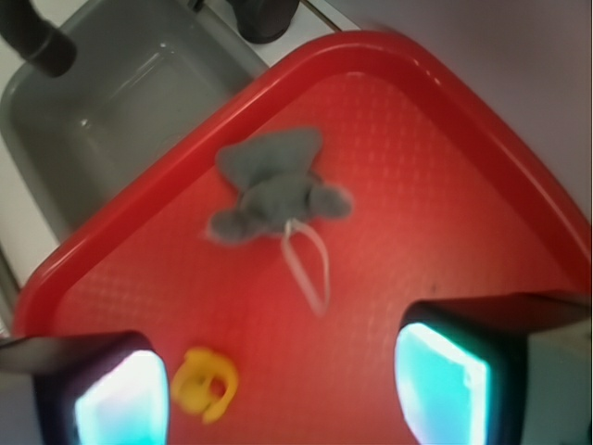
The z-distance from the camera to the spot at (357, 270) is 15.9cm.
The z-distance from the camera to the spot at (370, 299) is 15.6cm.
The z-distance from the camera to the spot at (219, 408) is 14.6cm.
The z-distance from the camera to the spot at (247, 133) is 17.8cm.
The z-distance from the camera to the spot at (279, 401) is 15.5cm.
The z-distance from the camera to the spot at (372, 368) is 15.1cm.
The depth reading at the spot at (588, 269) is 13.7cm.
